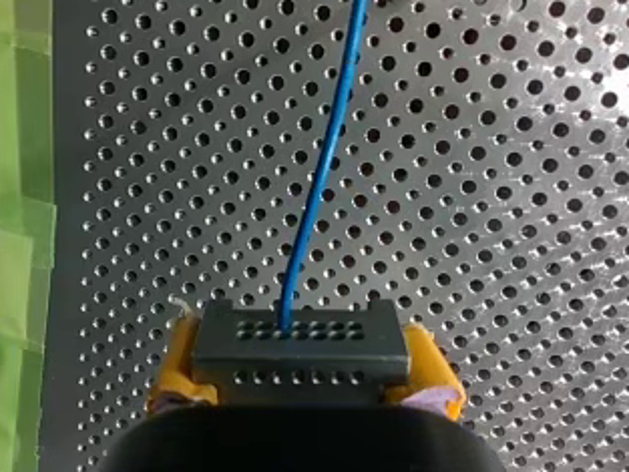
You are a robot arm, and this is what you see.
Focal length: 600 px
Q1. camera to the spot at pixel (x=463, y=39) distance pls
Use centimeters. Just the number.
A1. 33.3

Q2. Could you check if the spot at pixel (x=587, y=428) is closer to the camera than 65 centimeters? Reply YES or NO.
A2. YES.

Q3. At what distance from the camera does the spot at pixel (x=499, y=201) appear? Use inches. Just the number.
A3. 14.1

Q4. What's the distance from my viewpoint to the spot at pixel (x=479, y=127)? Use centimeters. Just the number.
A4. 34.6

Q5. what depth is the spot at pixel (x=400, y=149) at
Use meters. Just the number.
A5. 0.354

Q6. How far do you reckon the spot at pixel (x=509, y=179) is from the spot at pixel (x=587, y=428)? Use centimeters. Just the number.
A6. 17.9

